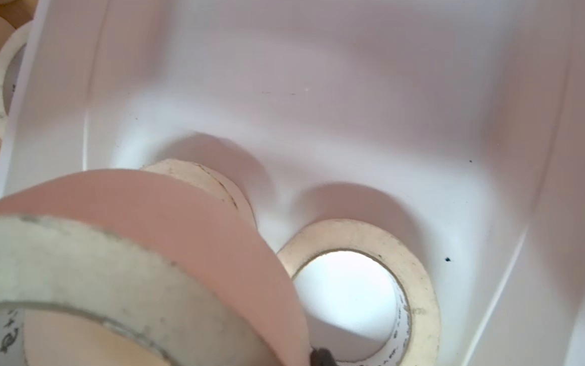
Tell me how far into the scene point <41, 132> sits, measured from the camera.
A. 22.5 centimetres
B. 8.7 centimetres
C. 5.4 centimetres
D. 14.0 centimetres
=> A. 22.5 centimetres
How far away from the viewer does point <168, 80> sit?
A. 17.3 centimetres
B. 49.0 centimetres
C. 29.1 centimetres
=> C. 29.1 centimetres
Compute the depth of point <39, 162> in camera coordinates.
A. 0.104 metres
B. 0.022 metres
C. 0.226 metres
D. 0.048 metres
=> C. 0.226 metres
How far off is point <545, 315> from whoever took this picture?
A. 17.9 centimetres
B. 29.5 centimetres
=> A. 17.9 centimetres
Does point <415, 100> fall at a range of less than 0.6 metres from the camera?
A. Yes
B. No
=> A. Yes
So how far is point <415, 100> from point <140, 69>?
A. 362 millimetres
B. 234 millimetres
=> B. 234 millimetres
